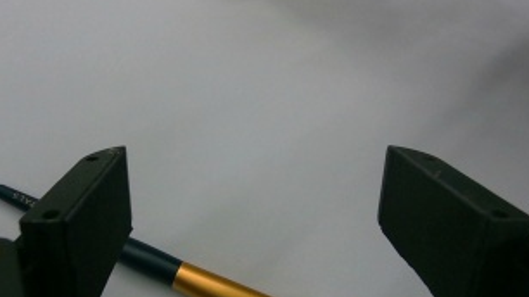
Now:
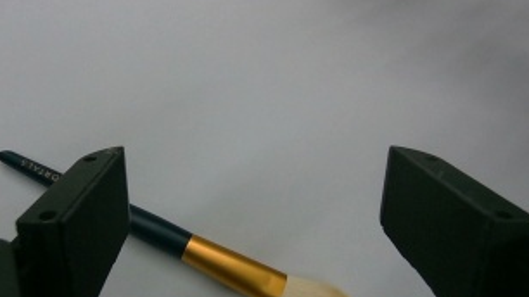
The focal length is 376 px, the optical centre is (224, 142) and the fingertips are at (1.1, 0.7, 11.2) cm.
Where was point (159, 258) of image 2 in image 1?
[150, 286]
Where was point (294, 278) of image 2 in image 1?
out of view
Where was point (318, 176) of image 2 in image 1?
[306, 196]
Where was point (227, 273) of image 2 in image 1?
out of view
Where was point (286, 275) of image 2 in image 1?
out of view
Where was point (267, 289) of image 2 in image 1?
out of view
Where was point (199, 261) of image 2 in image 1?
[189, 288]
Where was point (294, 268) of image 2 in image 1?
[282, 292]
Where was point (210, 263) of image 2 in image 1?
[199, 289]
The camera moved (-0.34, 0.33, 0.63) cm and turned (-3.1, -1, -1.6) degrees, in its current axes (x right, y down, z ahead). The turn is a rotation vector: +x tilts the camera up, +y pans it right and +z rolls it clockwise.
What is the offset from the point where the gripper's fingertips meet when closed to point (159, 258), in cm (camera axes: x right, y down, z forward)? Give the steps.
In image 1: (150, 286)
Lens distortion: small
Without the rotation = (150, 286) rotated by (3.1, 1, 1.6) degrees = (154, 261)
Shift in x = 154 − 159 = -5 px, too small to triangulate
Depth ≈ 16.8 cm
Right of the camera = (x − centre x) × depth / focal length = (159 − 224) × 16.8 / 376 = -2.9 cm
Down from the camera = (y − centre y) × depth / focal length = (258 − 142) × 16.8 / 376 = 5.2 cm
Offset = (right, down, depth) − fingertips = (-2.9, 5.2, 16.8) − (1.1, 0.7, 11.2) = (-4.0, 4.5, 5.6) cm
Is that point where the fingertips would close? no
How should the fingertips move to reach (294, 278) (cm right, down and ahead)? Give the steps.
In image 1: out of view, so can't triangulate
Depth ≈ 16.1 cm
Right of the camera = (x − centre x) × depth / focal length = (294 − 224) × 16.1 / 376 = 3.0 cm
Down from the camera = (y − centre y) × depth / focal length = (278 − 142) × 16.1 / 376 = 5.8 cm
Offset = (right, down, depth) − fingertips = (3.0, 5.8, 16.1) − (1.1, 0.7, 11.2) = (1.9, 5.1, 4.9) cm
Is that point where the fingertips would close? no
